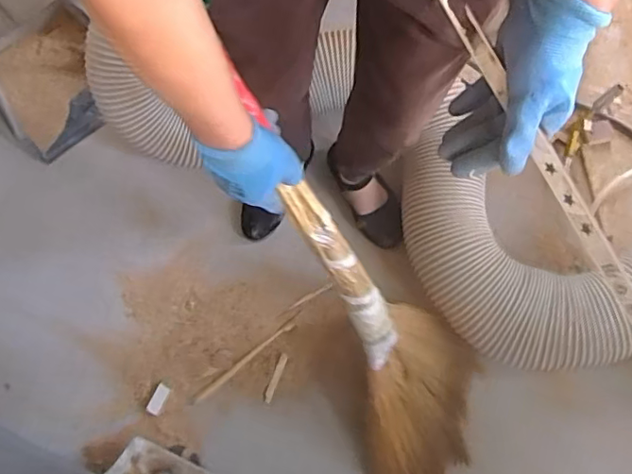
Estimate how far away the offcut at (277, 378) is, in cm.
111.5
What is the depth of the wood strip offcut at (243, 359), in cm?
111.8
